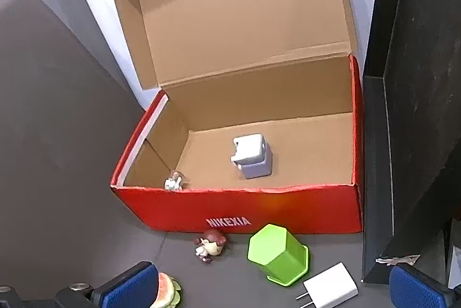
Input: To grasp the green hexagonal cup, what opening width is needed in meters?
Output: 0.045 m
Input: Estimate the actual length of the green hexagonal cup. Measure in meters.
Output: 0.066 m
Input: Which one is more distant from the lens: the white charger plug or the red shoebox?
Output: The red shoebox
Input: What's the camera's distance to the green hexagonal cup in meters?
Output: 0.347 m
